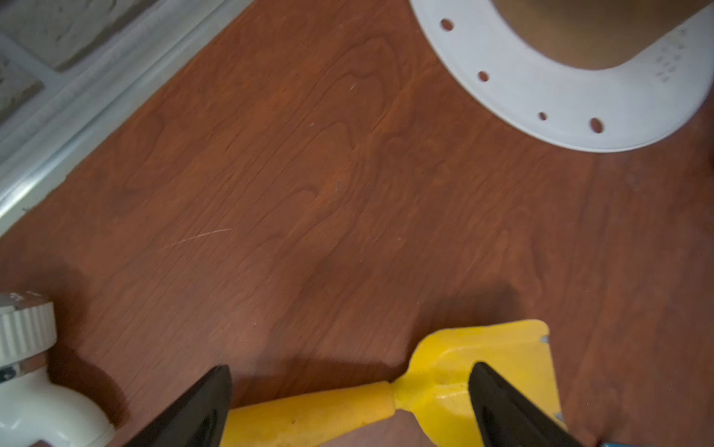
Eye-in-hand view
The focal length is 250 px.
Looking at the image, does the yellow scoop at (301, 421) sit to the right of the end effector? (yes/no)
No
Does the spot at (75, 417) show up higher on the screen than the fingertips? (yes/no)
No
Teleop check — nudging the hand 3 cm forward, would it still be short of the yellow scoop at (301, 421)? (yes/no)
No
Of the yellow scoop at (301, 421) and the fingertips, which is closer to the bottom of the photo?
The yellow scoop at (301, 421)
